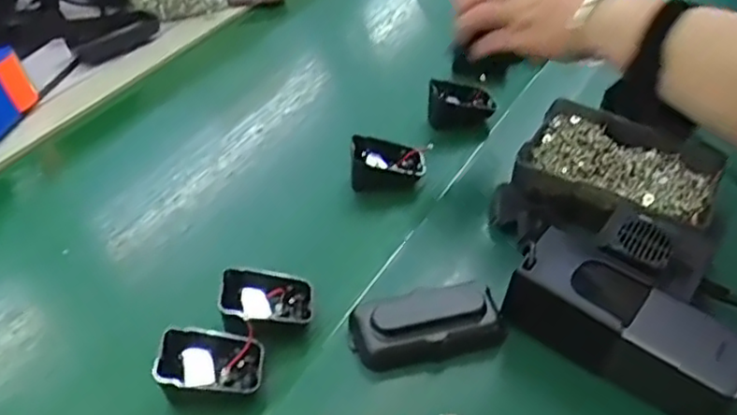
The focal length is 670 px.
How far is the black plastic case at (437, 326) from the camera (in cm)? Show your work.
Endpoints: (350, 339), (498, 309)
True size ≈ 10.8 cm
Size in pixels = √((498 - 350)² + (339 - 309)²) = 151 px
Distance = focal length · true size / size in pixels = 670 · 10.8 / 151 = 47.9 cm
